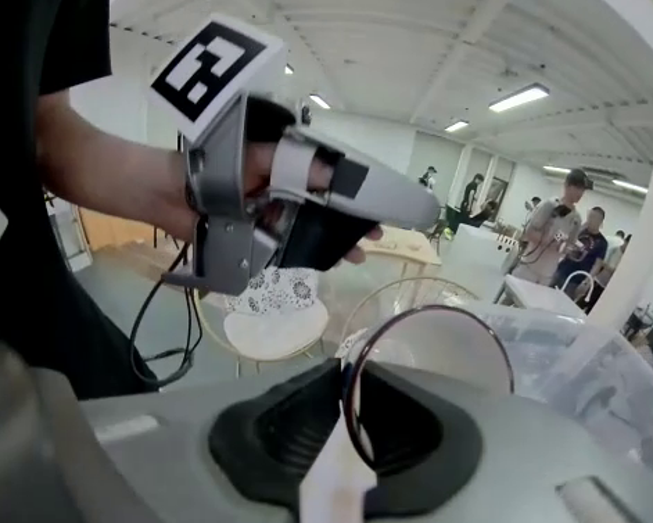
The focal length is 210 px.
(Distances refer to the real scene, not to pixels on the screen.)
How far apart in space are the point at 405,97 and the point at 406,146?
5.288 feet

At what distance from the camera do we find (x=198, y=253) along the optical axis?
5.13 inches

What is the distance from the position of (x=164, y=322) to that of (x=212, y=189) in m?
1.525

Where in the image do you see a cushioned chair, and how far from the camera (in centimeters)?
(276, 312), 80.6 centimeters

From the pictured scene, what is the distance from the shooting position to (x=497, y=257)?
3.339 m

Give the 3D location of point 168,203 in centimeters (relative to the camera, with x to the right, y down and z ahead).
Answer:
(-11.2, -4.0, 12.8)

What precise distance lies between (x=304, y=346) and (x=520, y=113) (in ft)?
14.592

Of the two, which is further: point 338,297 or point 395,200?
point 338,297

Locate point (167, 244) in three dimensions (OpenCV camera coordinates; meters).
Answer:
(-2.078, -0.204, 2.415)

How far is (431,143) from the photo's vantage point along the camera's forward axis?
4647 mm

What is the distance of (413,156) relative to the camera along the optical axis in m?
4.894

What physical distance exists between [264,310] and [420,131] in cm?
592.1

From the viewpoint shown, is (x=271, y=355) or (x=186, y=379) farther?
(x=186, y=379)

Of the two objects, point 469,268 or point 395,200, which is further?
point 469,268

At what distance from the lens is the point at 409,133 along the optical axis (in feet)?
15.335

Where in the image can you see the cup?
(434,353)

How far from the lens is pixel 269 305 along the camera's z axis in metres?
0.811

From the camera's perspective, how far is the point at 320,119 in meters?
5.127

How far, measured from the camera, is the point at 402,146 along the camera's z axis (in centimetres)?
483.2
